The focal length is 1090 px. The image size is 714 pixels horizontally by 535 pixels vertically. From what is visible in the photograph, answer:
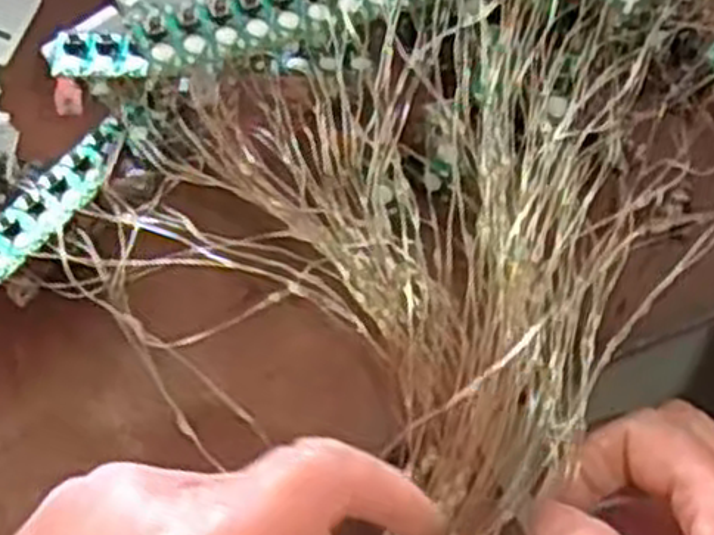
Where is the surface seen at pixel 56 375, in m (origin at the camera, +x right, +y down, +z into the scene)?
(-0.090, 0.032, 0.324)

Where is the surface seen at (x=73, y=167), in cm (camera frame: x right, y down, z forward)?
(-8.7, -3.0, 32.9)

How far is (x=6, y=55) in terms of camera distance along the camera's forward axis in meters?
0.352

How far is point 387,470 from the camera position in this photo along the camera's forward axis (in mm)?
249

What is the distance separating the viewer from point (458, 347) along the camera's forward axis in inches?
12.08

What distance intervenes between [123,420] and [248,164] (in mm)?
84

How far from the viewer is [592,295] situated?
0.309m

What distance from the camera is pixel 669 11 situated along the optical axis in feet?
1.011

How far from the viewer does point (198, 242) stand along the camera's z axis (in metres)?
0.302

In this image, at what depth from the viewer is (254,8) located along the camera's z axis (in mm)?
315

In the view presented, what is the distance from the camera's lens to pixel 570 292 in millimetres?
308

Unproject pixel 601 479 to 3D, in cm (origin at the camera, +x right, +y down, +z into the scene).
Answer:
(6.8, 5.9, 30.6)

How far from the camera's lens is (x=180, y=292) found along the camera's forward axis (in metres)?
0.322
